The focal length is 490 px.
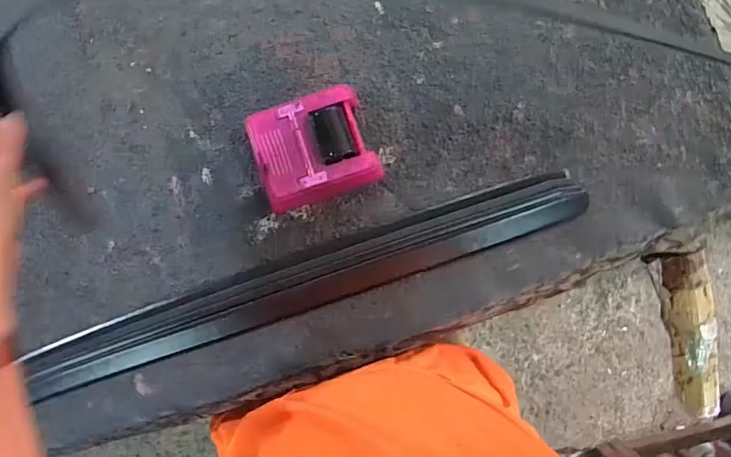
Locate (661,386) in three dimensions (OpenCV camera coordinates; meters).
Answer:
(0.986, 0.479, 1.339)

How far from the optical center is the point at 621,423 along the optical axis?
1.33 m

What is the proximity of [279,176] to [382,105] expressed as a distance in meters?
0.13

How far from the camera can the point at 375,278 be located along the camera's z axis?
0.48 m

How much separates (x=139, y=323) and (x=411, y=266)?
289 millimetres

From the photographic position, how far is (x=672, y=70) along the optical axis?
0.49 metres

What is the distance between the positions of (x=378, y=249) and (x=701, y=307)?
20.94 inches

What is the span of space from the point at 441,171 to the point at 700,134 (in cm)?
34.1

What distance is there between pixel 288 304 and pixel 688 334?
0.62 m

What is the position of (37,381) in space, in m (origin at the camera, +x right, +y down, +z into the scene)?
(-0.376, 0.170, 0.454)

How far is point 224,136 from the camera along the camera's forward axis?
1.610 ft

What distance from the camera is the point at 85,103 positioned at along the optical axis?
0.49 meters

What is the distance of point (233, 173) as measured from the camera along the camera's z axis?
0.49 m

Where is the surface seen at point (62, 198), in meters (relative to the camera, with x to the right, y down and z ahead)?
(-0.341, -0.042, 0.482)

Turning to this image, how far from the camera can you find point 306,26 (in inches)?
19.51

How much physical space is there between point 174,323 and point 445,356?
0.990 feet

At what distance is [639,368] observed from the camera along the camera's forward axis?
134.5 centimetres

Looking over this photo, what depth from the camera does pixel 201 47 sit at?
1.625 feet
